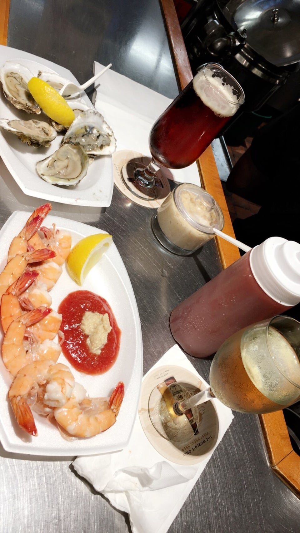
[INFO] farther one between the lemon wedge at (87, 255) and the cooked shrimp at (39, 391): the lemon wedge
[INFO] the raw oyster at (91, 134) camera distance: 49 centimetres
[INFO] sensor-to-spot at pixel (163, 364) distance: 44 centimetres
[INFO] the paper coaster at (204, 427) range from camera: 43 centimetres
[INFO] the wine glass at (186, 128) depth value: 48 centimetres
